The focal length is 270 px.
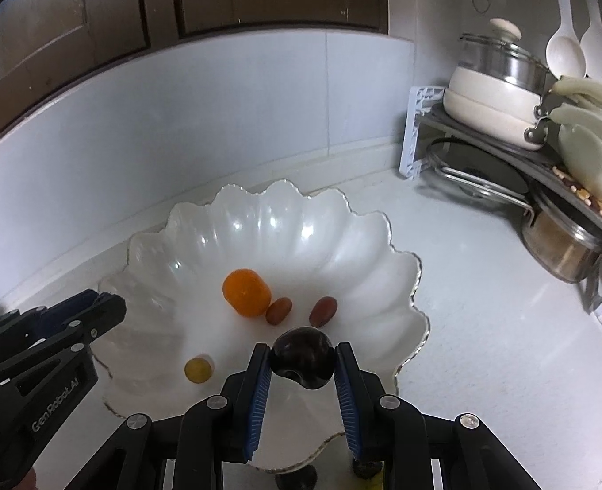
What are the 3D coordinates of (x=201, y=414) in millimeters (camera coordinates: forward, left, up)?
(65, 30, -49)

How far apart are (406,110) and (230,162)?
0.328m

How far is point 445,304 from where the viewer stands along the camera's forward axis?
254 mm

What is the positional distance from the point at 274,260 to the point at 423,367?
18.9cm

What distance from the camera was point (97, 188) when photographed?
0.846ft

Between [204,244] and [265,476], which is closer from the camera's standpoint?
[265,476]

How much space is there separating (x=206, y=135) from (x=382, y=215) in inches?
8.92

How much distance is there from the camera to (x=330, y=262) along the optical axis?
0.284 m

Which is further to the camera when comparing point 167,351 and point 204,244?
point 204,244

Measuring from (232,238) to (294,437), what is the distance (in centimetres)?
22.0

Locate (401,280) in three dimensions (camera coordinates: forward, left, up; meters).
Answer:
(0.213, -0.083, -0.028)

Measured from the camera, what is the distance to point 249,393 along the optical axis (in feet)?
0.257

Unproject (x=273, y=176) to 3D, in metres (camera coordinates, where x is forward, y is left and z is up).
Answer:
(0.382, 0.040, 0.099)

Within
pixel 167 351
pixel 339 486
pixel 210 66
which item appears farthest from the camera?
pixel 210 66

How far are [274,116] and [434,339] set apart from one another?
0.324 meters

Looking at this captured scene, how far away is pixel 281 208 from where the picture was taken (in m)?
0.306

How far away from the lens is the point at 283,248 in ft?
0.996

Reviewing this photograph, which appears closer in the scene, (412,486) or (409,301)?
(412,486)

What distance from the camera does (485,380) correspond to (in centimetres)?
18.6

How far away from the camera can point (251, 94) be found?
300 mm

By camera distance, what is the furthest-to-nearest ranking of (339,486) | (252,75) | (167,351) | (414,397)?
(252,75) > (167,351) > (414,397) > (339,486)

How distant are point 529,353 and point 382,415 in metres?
0.262

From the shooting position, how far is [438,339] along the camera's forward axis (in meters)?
0.226
